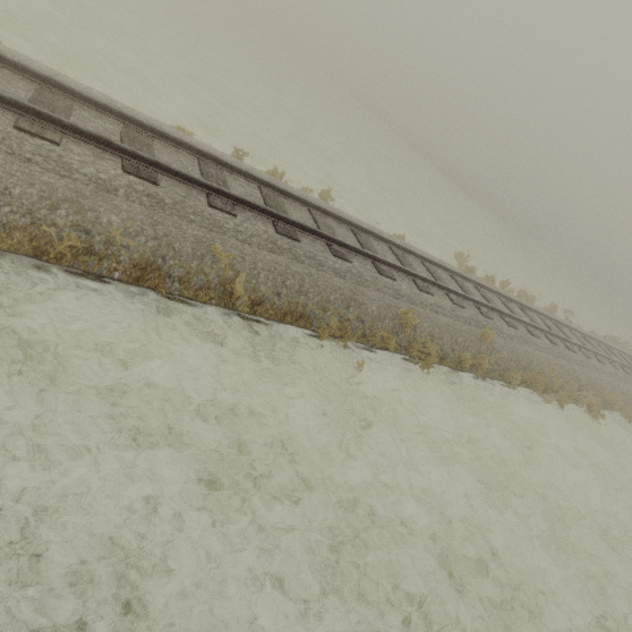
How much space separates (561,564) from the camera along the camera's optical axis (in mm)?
7423

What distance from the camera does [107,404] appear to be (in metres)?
5.21

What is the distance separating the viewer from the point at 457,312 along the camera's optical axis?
1132 cm

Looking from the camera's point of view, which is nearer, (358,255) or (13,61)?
(13,61)

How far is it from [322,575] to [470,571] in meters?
2.67

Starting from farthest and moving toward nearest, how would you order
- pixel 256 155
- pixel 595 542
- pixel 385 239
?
1. pixel 256 155
2. pixel 385 239
3. pixel 595 542

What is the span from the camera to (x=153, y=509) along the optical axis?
4556mm

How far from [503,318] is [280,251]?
8496mm

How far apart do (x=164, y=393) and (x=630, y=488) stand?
13.0 meters

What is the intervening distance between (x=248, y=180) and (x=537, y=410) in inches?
405

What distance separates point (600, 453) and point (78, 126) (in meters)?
15.2

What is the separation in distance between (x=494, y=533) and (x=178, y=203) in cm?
781

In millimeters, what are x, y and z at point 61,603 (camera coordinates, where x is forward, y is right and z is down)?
(3594, -2133, 2423)

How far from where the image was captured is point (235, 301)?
702 cm

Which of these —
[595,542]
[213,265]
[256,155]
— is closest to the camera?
[213,265]

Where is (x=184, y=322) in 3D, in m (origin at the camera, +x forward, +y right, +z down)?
(6.67, -2.03, 0.11)

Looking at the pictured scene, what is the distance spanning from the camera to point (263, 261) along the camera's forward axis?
7.59 m

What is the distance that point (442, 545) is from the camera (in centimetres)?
631

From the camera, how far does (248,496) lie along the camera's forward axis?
17.3 feet

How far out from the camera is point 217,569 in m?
4.43

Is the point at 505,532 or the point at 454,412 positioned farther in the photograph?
the point at 454,412

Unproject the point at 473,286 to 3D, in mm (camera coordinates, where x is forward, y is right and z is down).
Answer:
(14336, 5439, -995)

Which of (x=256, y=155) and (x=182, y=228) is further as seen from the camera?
(x=256, y=155)
